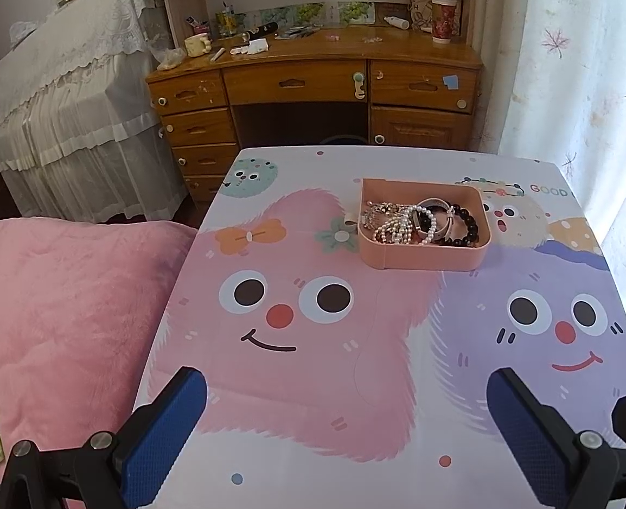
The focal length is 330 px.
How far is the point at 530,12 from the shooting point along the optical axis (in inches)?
16.41

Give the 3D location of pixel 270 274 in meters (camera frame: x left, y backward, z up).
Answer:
(0.058, -0.454, -0.027)

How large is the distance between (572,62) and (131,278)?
104.1 centimetres

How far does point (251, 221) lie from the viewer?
0.527 meters

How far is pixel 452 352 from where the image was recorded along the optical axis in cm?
34.6

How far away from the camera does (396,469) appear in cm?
27.4

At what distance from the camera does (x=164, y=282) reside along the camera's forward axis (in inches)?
27.68

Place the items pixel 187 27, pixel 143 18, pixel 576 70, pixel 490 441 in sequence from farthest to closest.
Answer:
pixel 187 27
pixel 143 18
pixel 576 70
pixel 490 441

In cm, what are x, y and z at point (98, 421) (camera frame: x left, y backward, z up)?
(41.3, -47.1, -30.1)

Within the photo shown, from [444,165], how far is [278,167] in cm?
31.2

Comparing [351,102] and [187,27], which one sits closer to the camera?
[351,102]

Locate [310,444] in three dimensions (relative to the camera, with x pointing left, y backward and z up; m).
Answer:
(0.007, -0.304, -0.194)

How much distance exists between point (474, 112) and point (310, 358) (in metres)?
0.967

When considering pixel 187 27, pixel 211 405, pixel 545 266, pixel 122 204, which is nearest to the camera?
pixel 211 405

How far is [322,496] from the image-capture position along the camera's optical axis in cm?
26.6

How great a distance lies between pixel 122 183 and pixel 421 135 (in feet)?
4.291

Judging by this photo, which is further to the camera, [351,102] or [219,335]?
[351,102]

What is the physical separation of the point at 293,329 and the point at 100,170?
1441 mm

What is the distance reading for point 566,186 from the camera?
19.91 inches

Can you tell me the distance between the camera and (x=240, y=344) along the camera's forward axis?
0.390 m

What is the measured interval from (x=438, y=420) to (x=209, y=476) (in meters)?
0.254

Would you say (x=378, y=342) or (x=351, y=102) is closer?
(x=378, y=342)

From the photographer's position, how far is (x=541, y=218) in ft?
1.506
